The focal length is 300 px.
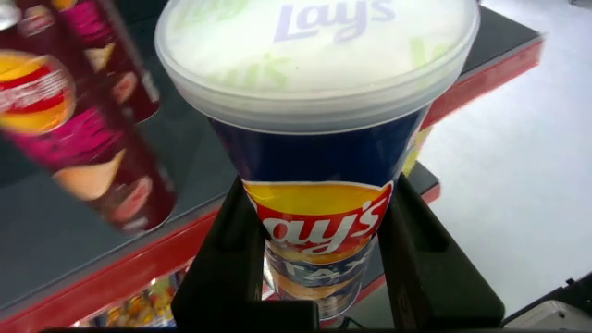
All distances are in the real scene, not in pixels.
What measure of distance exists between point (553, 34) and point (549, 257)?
5.810ft

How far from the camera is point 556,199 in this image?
1437mm

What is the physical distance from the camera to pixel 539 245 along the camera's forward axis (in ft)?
4.28

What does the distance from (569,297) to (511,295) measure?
966mm

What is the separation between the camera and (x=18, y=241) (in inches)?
11.11

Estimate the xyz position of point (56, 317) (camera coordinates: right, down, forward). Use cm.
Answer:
(-20.2, 12.1, 25.6)

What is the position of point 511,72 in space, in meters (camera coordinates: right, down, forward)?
(0.324, -0.153, 0.438)

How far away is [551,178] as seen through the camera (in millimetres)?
1499

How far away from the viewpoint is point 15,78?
0.466ft

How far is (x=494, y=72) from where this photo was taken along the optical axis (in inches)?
16.34

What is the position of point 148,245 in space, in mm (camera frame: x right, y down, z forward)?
(-131, 64, 272)

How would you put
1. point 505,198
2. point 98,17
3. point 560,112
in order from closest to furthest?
1. point 98,17
2. point 505,198
3. point 560,112

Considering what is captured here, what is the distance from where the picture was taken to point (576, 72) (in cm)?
192.2

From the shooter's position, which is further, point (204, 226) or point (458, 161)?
point (458, 161)

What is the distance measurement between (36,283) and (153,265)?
0.303ft

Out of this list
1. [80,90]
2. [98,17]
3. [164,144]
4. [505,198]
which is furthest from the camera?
[505,198]

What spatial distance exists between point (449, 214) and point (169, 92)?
4.377 feet

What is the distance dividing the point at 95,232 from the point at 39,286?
2.23 inches

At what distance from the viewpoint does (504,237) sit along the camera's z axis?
4.323 ft

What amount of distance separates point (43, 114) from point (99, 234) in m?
0.16

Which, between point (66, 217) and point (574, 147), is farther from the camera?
point (574, 147)

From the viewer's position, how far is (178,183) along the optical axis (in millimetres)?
310

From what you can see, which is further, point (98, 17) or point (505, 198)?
point (505, 198)
